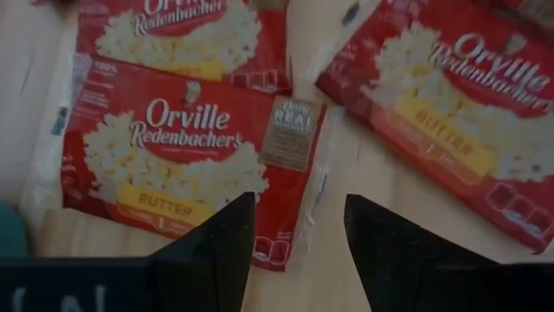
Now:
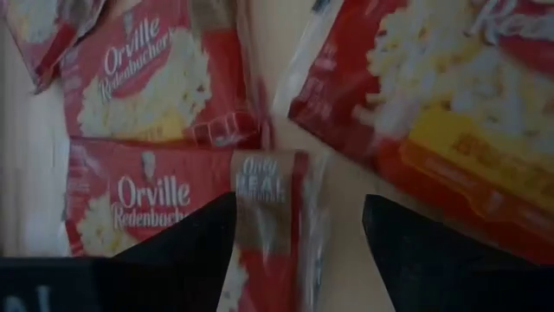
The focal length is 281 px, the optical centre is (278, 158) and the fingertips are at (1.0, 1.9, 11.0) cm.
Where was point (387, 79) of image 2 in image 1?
[384, 73]
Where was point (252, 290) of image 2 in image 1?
[270, 197]
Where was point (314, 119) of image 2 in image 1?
[335, 86]
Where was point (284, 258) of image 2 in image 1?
[300, 173]
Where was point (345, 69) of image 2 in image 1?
[359, 62]
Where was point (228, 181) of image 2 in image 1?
[268, 115]
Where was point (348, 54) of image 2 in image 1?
[362, 53]
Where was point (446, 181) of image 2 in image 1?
[407, 135]
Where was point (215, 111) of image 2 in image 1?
[257, 67]
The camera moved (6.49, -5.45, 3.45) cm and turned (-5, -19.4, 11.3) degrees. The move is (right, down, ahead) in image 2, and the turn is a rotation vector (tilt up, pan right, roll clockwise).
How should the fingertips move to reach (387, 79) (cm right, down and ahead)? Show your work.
Same point in image 1: (384, 73)
Lens distortion: small
Corrected for the turn = (384, 73) rotated by (5, 19.4, -11.3) degrees = (492, -11)
Parallax in x = 492 - 387 = 105 px
Pixels from centre = 492 - 278 = 214 px
Depth = (focal length * move right - pixels from centre * move ahead) / parallax = (281 * 6.49 - 214 * 3.45) / 105 = (1823.69 - 738.3) / 105 = 1085.39 / 105 = 10.3 cm
Right of the camera = (x - centre x) * depth / focal length = (387 - 278) * 10.3 / 281 = 4.0 cm
Down from the camera = (y - centre y) * depth / focal length = (79 - 158) * 10.3 / 281 = -2.9 cm
Offset = (right, down, depth) - fingertips = (4.0, -2.9, 10.3) - (1.0, 1.9, 11.0) = (3.0, -4.8, -0.7) cm
Between the fingers? no
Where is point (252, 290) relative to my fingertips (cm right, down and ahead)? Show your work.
Same point in image 1: (270, 197)
Lens distortion: small
Corrected for the turn = (270, 197) rotated by (5, 19.4, -11.3) degrees = (373, 165)
Parallax in y = 165 - 290 = -125 px
Pixels from centre = 165 - 158 = 7 px
Depth = (focal length * move down - pixels from centre * move ahead) / parallax = (281 * (-5.45) - 7 * 3.45) / (-125) = (-1531.45 - 24.15) / (-125) = -1555.6 / (-125) = 12.4 cm
Right of the camera = (x - centre x) * depth / focal length = (252 - 278) * 12.4 / 281 = -1.1 cm
Down from the camera = (y - centre y) * depth / focal length = (290 - 158) * 12.4 / 281 = 5.8 cm
Offset = (right, down, depth) - fingertips = (-1.1, 5.8, 12.4) - (1.0, 1.9, 11.0) = (-2.1, 3.9, 1.4) cm
Between the fingers? no
